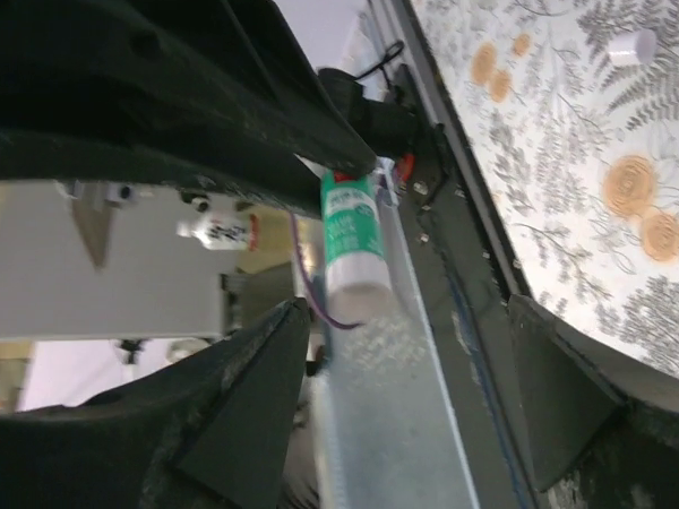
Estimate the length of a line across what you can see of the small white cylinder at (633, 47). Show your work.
True span ≈ 2.8 cm
Opposite edges: (608, 49), (656, 46)
Apparent span = √((656 - 608)² + (49 - 46)²) = 48 px
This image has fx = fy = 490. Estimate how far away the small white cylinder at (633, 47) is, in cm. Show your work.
Distance = focal length × true span / apparent span = 490 × 2.8 / 48 = 28.6 cm
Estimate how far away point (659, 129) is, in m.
0.29
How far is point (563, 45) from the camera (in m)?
0.37
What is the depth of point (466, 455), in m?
0.44
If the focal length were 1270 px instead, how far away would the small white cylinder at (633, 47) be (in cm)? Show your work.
Distance = focal length × true span / apparent span = 1270 × 2.8 / 48 = 74.1 cm
